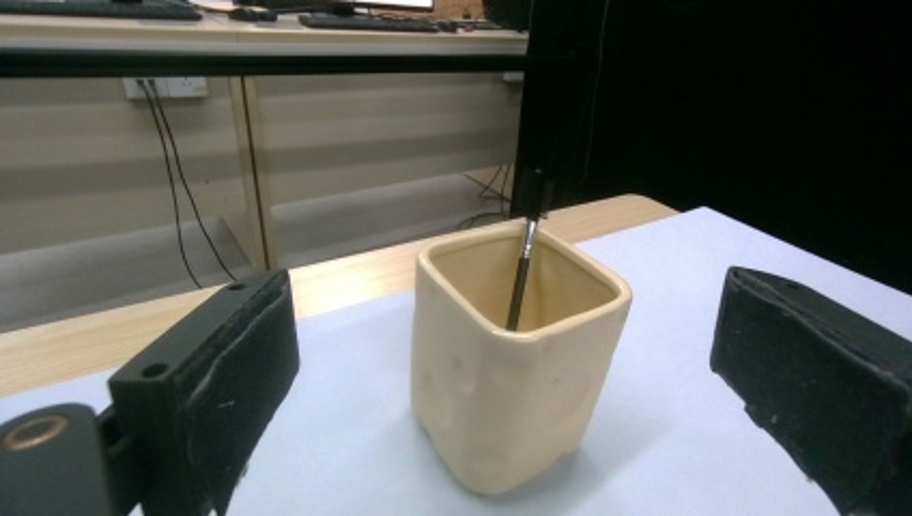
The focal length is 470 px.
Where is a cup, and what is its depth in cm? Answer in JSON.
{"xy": [517, 364], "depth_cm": 18.1}
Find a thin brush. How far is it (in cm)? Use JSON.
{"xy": [525, 267], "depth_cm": 24.9}
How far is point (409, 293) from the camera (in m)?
0.38
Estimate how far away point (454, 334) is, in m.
0.20
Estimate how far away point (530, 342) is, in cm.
17.7
